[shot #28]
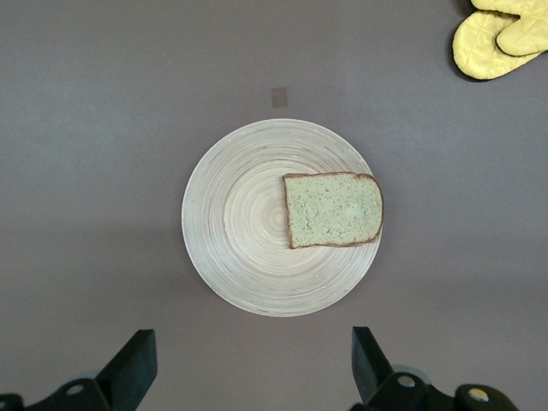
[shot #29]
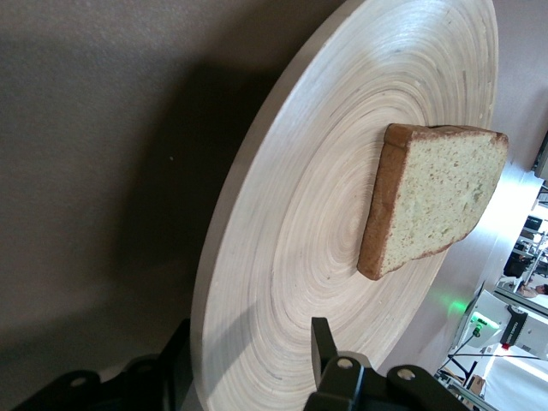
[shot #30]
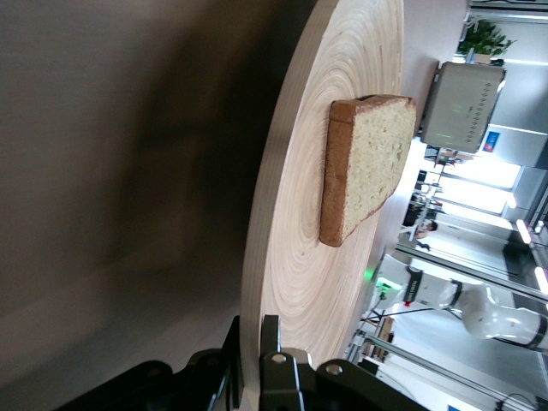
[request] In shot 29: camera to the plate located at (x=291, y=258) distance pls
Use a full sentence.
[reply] The distance from the camera to the plate located at (x=291, y=258) comes out to 0.190 m.
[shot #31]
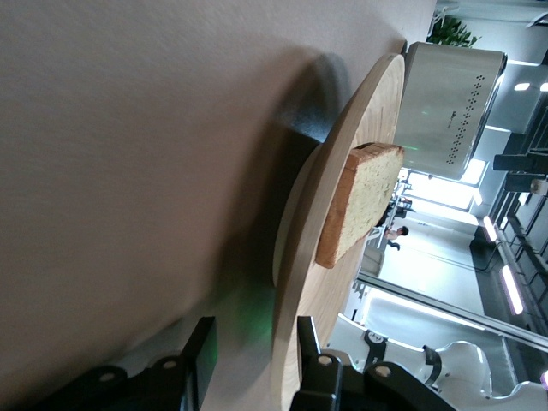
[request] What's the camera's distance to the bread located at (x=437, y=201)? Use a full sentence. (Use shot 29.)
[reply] From where the picture was taken, the bread located at (x=437, y=201) is about 0.255 m away.
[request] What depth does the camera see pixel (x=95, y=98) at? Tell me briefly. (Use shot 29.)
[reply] Looking through the camera, pixel (x=95, y=98) is about 0.104 m away.
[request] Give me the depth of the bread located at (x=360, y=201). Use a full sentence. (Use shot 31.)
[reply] The distance between the lens and the bread located at (x=360, y=201) is 0.260 m.
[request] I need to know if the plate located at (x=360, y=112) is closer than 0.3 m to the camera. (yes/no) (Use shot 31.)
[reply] Yes
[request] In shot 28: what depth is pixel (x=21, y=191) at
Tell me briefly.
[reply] Pixel (x=21, y=191) has a depth from the camera of 0.540 m.
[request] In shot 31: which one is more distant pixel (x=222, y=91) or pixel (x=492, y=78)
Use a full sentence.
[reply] Of pixel (x=222, y=91) and pixel (x=492, y=78), the camera is farther from pixel (x=492, y=78).
